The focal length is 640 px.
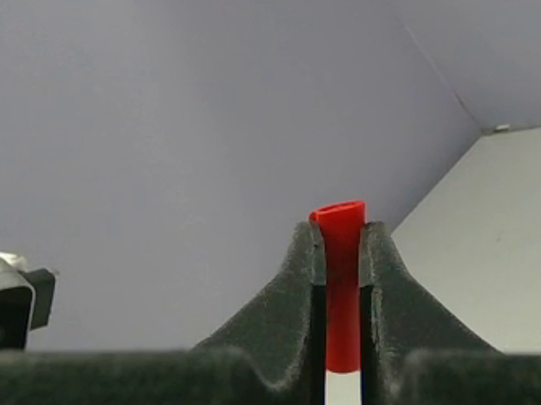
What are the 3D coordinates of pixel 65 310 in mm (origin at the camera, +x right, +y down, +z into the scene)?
(-234, 124, 772)

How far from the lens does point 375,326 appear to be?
0.285 feet

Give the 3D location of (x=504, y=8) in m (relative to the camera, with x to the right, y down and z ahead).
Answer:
(0.298, -0.247, 0.768)

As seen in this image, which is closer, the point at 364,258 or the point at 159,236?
the point at 364,258

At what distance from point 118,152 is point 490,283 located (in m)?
0.461

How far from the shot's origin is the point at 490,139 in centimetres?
92.3

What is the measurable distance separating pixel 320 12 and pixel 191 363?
0.896 m

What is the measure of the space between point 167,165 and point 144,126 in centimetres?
5.5

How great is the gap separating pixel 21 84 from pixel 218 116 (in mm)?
232

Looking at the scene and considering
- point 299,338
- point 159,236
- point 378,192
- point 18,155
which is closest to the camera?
point 299,338

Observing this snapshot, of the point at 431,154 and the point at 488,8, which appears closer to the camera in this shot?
the point at 488,8

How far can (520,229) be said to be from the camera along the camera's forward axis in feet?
2.153

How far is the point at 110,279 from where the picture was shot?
791mm

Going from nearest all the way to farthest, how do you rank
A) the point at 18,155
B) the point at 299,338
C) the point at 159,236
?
the point at 299,338 → the point at 18,155 → the point at 159,236

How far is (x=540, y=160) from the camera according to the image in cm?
75.6

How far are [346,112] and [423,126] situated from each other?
0.132 meters

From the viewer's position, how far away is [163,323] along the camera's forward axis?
81.2 cm

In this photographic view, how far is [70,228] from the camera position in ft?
2.543

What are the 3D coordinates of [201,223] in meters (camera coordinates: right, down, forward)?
(-0.086, 0.026, 0.827)

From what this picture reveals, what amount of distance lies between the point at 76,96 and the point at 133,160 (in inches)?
3.93

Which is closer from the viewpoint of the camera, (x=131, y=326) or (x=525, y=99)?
(x=131, y=326)

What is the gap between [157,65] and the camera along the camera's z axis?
0.809m

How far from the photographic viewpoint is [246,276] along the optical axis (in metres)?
0.846
